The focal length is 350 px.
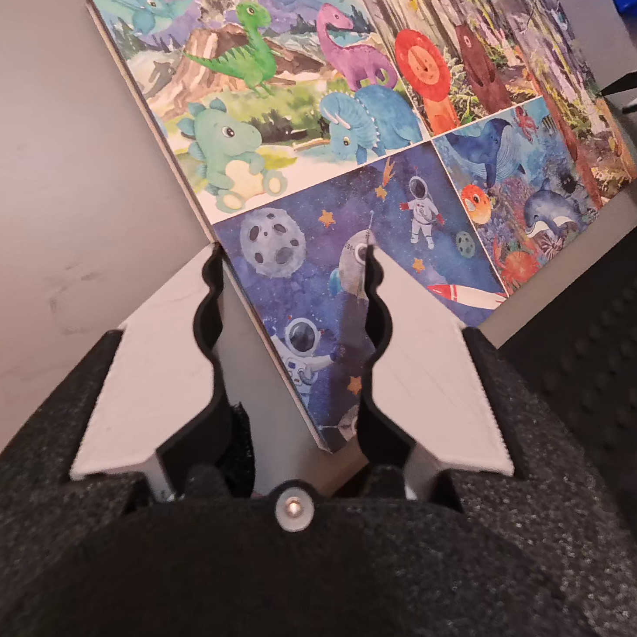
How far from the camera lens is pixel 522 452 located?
6.8 centimetres

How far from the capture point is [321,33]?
0.630 feet

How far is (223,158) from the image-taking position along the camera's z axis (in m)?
0.16

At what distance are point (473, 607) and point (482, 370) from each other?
0.05m

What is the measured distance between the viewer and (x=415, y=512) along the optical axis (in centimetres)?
5.5

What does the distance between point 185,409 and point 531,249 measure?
0.893 ft

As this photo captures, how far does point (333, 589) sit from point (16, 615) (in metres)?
0.04

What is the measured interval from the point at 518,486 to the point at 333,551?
3.4 centimetres

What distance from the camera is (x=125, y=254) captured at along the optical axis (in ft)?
0.44

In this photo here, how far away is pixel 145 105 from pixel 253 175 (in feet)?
0.18

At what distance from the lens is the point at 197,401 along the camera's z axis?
2.86 inches

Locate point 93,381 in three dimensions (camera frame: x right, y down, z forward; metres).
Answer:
(-0.049, 0.013, 0.075)

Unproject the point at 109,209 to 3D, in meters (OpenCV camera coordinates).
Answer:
(-0.085, -0.045, 0.133)

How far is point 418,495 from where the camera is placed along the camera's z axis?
0.242 feet

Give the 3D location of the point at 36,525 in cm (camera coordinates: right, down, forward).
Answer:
(-4.3, 3.1, 5.5)

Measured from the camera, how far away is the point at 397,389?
0.08 metres

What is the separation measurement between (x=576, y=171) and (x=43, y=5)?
1.256 feet

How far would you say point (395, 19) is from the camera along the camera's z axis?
224 mm
